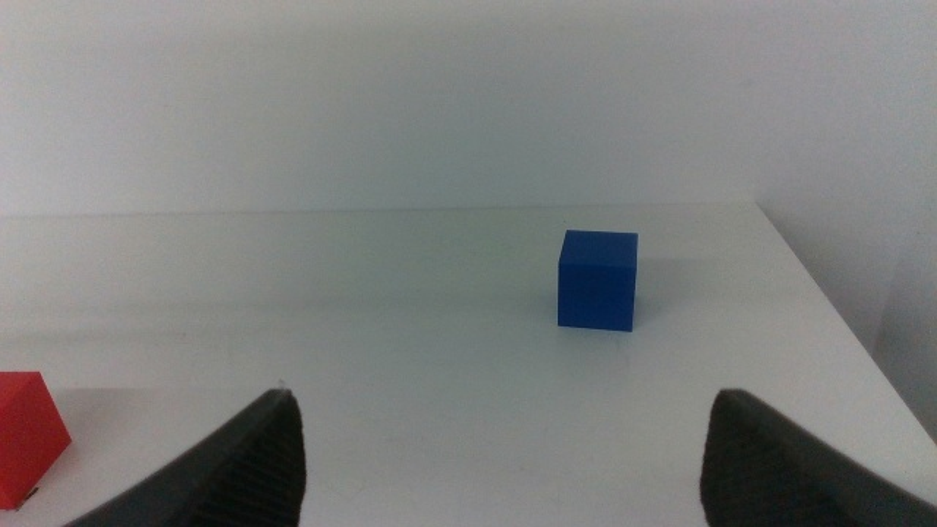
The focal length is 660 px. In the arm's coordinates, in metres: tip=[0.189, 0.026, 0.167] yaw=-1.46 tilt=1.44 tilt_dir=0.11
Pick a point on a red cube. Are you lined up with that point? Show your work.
Red cube: at (34, 434)
Spot straight below the gripper: below the picture
Error right in the picture: about -0.235 m
Error up in the picture: about 0.174 m
Picture right, in the arm's axes = (cos(yaw), sin(yaw)) = (cos(-1.46), sin(-1.46)) = (0.111, -0.994)
Picture up, in the arm's axes = (-sin(yaw), cos(yaw)) = (0.994, 0.111)
Move = error right * picture right + error up * picture up = -0.235 * (0.111, -0.994) + 0.174 * (0.994, 0.111) = (0.147, 0.253) m
Target = tip + move = (0.189, 0.026) + (0.147, 0.253) = (0.336, 0.279) m
Distance to move = sqrt(0.147^2 + 0.253^2) = 0.293 m
Lined up (within 0.02 m)? 0.293 >= 0.02, so no
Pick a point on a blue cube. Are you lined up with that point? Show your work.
Blue cube: at (600, 253)
Spot straight below the gripper: below the picture
Error right in the picture: about 0.078 m
Error up in the picture: about 0.303 m
Picture right, in the arm's axes = (cos(yaw), sin(yaw)) = (cos(-1.46), sin(-1.46)) = (0.111, -0.994)
Picture up, in the arm's axes = (-sin(yaw), cos(yaw)) = (0.994, 0.111)
Move = error right * picture right + error up * picture up = 0.078 * (0.111, -0.994) + 0.303 * (0.994, 0.111) = (0.310, -0.044) m
Target = tip + move = (0.189, 0.026) + (0.310, -0.044) = (0.499, -0.018) m
Distance to move = sqrt(0.310^2 + (-0.044)^2) = 0.313 m
Lined up (within 0.02 m)? 0.313 >= 0.02, so no
